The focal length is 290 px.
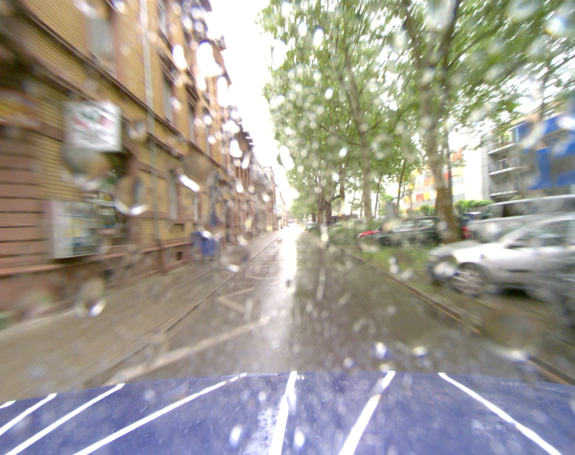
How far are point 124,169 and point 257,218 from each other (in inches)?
1007

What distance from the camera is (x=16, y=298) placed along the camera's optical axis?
4.67 metres

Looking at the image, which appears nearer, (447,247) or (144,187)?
(447,247)

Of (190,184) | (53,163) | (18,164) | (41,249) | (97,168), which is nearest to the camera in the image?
(18,164)

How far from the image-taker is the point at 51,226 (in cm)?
502

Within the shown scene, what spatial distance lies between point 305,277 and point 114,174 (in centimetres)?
598

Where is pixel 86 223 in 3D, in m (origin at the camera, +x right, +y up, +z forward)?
(-3.89, 0.07, 5.70)

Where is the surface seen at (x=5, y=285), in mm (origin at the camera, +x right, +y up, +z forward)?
(-4371, -898, 4598)

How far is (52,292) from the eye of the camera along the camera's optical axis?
517cm

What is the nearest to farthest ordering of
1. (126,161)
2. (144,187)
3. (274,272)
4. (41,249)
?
(41,249) → (126,161) → (144,187) → (274,272)

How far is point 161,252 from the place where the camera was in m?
9.15

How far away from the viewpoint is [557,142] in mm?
27359

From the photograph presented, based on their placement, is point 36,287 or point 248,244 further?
point 248,244

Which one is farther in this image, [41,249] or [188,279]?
[188,279]

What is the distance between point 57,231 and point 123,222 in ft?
9.00

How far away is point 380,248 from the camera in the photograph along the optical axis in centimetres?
866

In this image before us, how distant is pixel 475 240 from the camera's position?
4994 millimetres

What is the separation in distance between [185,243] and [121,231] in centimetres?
383

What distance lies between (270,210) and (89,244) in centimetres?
4716

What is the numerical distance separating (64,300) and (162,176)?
5440 mm

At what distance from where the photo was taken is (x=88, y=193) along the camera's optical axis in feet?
21.7

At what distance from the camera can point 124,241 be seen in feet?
25.6

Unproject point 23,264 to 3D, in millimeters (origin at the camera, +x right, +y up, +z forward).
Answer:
(-4249, -598, 4761)
